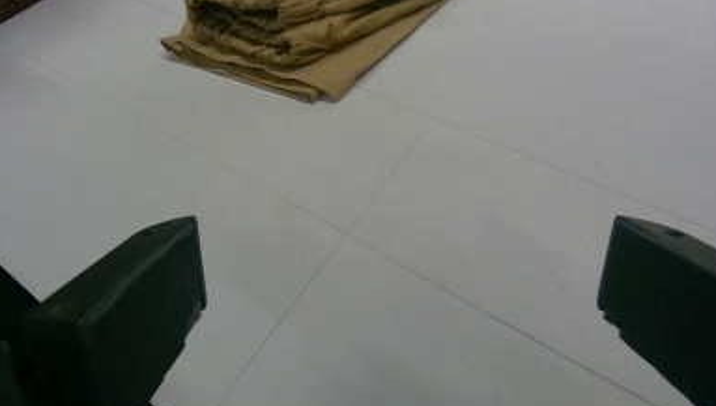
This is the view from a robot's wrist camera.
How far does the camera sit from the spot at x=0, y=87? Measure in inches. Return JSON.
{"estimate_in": 11.4}

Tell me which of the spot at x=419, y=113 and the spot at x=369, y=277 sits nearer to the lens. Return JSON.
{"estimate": "spot at x=369, y=277"}

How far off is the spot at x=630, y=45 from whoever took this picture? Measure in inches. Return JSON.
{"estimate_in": 10.7}

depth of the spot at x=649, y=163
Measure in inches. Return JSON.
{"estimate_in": 8.6}

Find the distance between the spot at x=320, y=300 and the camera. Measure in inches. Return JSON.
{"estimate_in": 7.4}

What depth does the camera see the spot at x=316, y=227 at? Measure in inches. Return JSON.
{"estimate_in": 8.3}

